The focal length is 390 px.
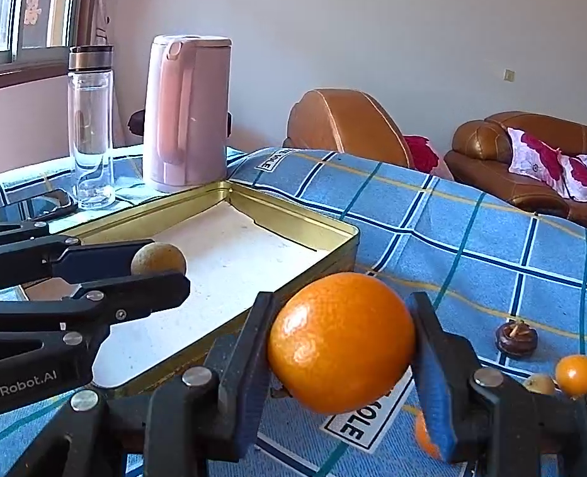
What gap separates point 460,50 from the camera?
2.345m

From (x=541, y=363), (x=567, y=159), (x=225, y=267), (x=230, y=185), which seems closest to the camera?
(x=541, y=363)

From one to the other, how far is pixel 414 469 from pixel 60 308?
20.3cm

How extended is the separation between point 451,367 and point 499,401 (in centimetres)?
1.5

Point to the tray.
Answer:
[335,234]

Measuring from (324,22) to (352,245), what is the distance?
7.805 feet

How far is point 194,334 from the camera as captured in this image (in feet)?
0.942

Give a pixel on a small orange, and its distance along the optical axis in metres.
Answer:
(577, 374), 0.224 metres

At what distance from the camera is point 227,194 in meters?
0.472

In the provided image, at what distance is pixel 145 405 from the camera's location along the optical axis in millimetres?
76

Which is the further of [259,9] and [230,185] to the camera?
[259,9]

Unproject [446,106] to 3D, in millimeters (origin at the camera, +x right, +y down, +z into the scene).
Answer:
(1100, -946, 2523)

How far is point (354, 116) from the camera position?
4.690 ft

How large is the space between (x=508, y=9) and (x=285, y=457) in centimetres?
313.4

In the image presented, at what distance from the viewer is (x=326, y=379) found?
0.086 meters

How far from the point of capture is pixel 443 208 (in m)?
0.461

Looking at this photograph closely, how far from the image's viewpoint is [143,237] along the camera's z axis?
1.300 feet

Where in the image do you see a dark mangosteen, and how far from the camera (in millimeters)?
(518, 336), 277 millimeters

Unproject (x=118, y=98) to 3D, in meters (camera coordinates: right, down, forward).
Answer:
(-1.268, -0.950, 2.420)

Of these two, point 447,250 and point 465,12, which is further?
point 465,12
